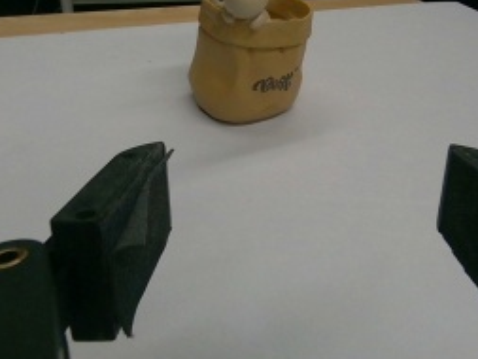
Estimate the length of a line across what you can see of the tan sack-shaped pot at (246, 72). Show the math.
Actual size ≈ 7.5 cm
Opposite edges: (197, 46), (302, 63)
Size in the image = √((302 - 197)² + (63 - 46)²) = 106 px
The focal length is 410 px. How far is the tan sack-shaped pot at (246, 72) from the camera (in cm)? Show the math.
Distance from the camera = focal length × actual size / size in the image = 410 × 7.5 / 106 = 29.0 cm
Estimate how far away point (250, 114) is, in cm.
29.5
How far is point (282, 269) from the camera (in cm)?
20.6
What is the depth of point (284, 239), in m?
0.221
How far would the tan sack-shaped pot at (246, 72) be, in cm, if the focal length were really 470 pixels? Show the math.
Distance from the camera = focal length × actual size / size in the image = 470 × 7.5 / 106 = 33.3 cm
